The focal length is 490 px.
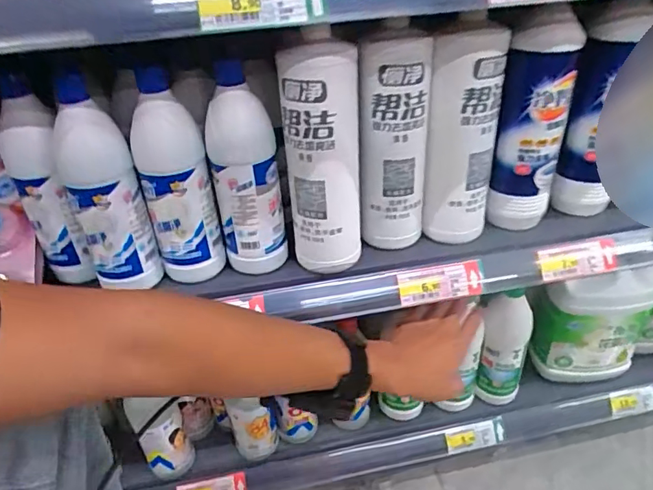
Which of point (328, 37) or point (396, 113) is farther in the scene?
point (396, 113)

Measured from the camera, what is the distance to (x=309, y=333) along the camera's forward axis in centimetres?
43.7

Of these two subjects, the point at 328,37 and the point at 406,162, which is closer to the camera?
the point at 328,37

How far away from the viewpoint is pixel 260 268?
1.739 ft

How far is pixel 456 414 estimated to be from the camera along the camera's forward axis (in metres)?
0.733

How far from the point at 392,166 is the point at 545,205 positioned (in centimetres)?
20.5

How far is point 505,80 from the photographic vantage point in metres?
0.493

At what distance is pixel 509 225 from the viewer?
584mm

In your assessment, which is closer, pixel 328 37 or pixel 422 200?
pixel 328 37

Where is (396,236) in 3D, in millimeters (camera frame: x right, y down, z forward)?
(78, -9, 551)

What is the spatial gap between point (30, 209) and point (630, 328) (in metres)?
0.776

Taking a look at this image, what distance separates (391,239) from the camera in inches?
21.78

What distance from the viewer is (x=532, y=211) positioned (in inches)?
22.61

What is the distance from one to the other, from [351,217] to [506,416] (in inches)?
18.05

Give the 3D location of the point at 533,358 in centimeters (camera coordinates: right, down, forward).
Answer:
(31.3, 17.2, 74.0)

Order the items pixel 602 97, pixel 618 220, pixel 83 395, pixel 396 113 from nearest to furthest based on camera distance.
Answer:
pixel 83 395 < pixel 396 113 < pixel 602 97 < pixel 618 220

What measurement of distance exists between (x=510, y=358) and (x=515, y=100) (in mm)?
361

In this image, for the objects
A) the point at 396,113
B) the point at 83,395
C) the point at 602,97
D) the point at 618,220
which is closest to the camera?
the point at 83,395

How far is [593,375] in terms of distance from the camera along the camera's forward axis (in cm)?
76.0

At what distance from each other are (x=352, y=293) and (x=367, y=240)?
62mm

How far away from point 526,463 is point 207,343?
2.116 ft

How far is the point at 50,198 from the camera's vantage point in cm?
48.2

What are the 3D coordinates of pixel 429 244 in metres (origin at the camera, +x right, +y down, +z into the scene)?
(0.118, -0.001, 0.565)
